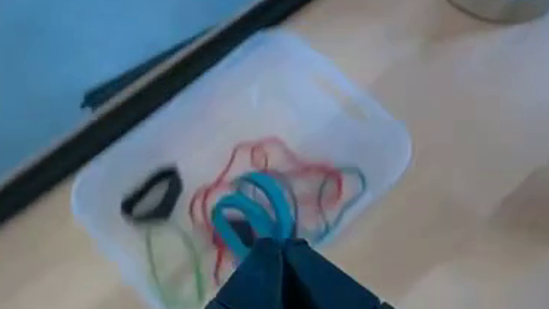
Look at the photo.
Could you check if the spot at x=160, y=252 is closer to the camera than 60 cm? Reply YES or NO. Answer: YES
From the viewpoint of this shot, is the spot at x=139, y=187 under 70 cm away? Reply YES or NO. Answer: YES
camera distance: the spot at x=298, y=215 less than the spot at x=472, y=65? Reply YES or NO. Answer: YES
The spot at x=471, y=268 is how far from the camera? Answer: 36.9 cm
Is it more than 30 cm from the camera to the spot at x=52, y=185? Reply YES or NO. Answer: YES
